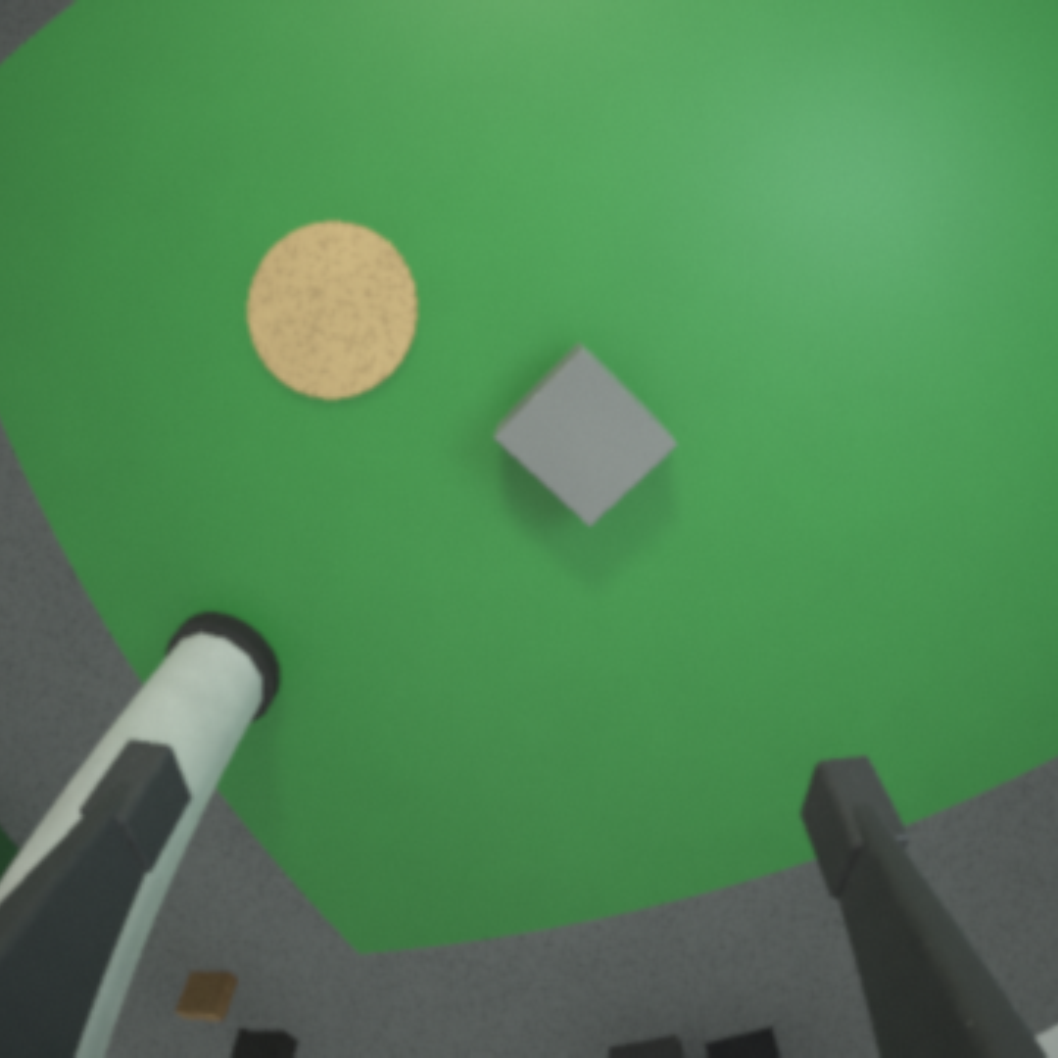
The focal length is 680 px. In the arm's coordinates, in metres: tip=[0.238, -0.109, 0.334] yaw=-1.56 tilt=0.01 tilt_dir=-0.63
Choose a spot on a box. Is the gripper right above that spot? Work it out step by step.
Box: pixel (583, 436)
Spot straight below the gripper: (533, 383)
Offset right in the image ≈ 0.028 m
Offset up in the image ≈ -0.021 m
Image right, in the arm's axes = (cos(yaw), sin(yaw)) = (cos(-1.56), sin(-1.56)) = (0.011, -1.000)
Image up, in the arm's axes = (-sin(yaw), cos(yaw)) = (1.000, 0.011)
Move = offset right × image right + offset up × image up = 0.028 × (0.011, -1.000) + (-0.021) × (1.000, 0.011) = (-0.021, -0.028) m
Goal = tip + move = (0.238, -0.109) + (-0.021, -0.028) = (0.217, -0.137) m
Length of the move = √((-0.021)² + (-0.028)²) = 0.035 m
Lined up (within 0.02 m)? 0.035 ≥ 0.02, so no
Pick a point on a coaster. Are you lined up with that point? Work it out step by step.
Coaster: pixel (333, 310)
Spot straight below the gripper: (533, 383)
Offset right in the image ≈ -0.115 m
Offset up in the image ≈ 0.047 m
Image right, in the arm's axes = (cos(yaw), sin(yaw)) = (cos(-1.56), sin(-1.56)) = (0.011, -1.000)
Image up, in the arm's axes = (-sin(yaw), cos(yaw)) = (1.000, 0.011)
Move = offset right × image right + offset up × image up = -0.115 × (0.011, -1.000) + 0.047 × (1.000, 0.011) = (0.046, 0.116) m
Goal = tip + move = (0.238, -0.109) + (0.046, 0.116) = (0.284, 0.007) m
Length of the move = √(0.046² + 0.116²) = 0.125 m
Lined up (within 0.02 m)? 0.125 ≥ 0.02, so no
